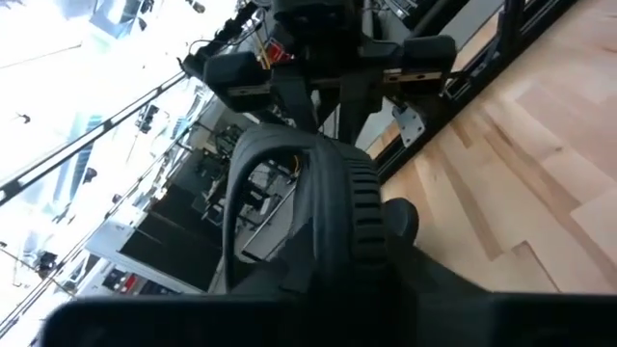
point (439,147) z distance from camera - 20.8 in
depth reading for point (1,187) - 99.1 in
distance between point (423,323) and point (431,32) - 32.6 in
point (423,323) z distance from camera - 2.2 in
extra depth of point (208,156) over point (390,90) - 170.1 in
depth at point (501,77) - 18.9 in
line length point (501,77) to point (1,187) - 137.1 in
